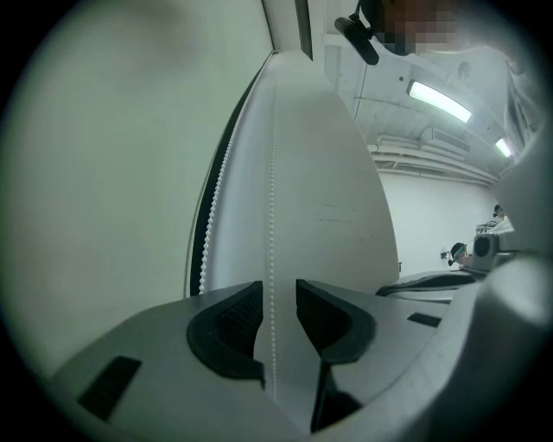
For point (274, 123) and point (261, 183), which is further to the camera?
point (274, 123)

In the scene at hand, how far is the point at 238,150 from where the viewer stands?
0.180 meters

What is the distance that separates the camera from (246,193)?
16.0 cm

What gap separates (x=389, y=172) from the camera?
1.601 m

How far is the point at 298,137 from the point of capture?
176 millimetres

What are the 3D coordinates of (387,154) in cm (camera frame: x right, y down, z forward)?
(147.4, -88.7, 133.7)

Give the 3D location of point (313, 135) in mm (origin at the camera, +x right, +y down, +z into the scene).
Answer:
(55, -133, 180)

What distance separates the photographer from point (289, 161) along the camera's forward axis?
16.6cm

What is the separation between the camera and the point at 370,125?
1277 millimetres

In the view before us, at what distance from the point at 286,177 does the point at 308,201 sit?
42mm

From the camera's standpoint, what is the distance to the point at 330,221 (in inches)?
5.27

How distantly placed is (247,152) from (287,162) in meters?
0.063

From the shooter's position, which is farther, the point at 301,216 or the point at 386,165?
the point at 386,165

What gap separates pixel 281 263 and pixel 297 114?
0.253 metres

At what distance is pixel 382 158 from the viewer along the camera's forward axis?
1395 mm

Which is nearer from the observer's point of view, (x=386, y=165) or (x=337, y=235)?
(x=337, y=235)

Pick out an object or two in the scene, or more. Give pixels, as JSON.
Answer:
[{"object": "blind", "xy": [104, 154]}]

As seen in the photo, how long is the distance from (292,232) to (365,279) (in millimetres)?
95
